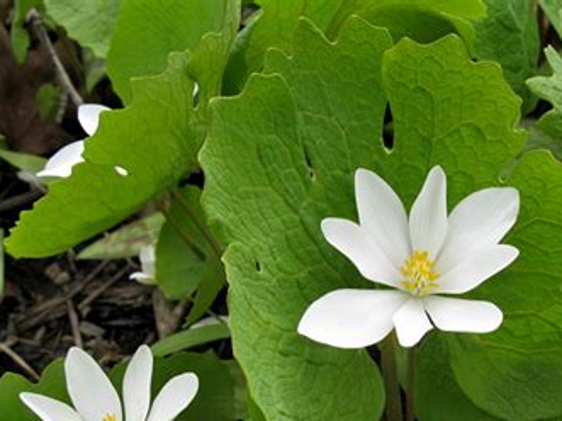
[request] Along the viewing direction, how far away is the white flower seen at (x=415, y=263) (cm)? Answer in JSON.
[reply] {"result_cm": 28.1}
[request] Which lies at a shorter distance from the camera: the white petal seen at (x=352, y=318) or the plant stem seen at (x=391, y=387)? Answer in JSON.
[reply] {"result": "white petal"}
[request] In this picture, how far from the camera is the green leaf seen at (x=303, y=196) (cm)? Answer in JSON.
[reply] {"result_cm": 29.2}
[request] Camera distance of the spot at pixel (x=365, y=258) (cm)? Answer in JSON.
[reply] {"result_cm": 28.0}
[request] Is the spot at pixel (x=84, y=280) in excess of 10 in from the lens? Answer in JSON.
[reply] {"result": true}
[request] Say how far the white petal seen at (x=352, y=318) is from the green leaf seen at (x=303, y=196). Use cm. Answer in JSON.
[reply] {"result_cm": 3.1}
